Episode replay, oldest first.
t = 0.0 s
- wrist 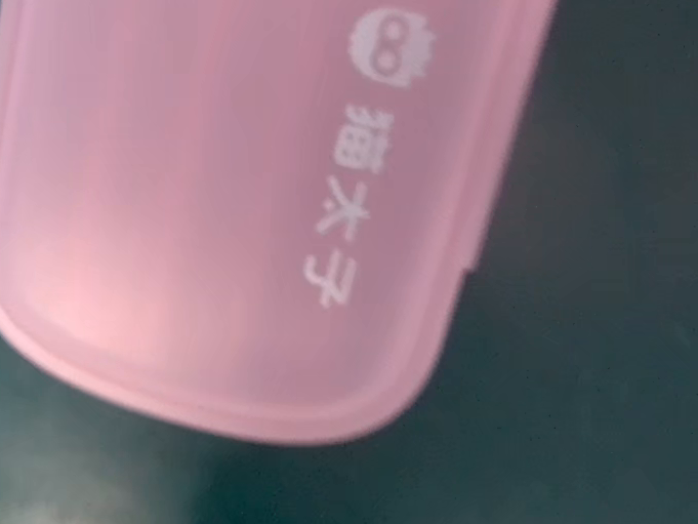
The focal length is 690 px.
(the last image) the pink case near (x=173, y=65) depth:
9.8 centimetres
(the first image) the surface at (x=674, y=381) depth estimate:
13.4 centimetres
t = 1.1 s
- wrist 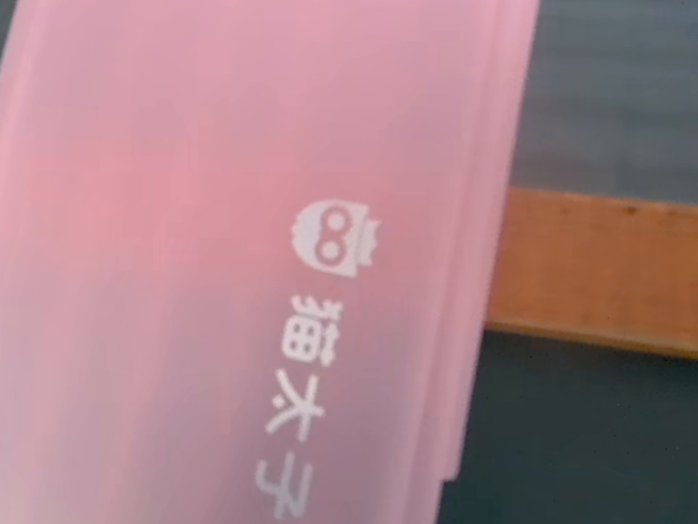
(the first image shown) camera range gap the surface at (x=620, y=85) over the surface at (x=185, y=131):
3.9 centimetres
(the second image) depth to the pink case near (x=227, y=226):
9.3 centimetres
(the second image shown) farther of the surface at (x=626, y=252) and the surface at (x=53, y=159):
the surface at (x=626, y=252)
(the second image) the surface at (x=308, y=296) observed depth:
9.0 centimetres
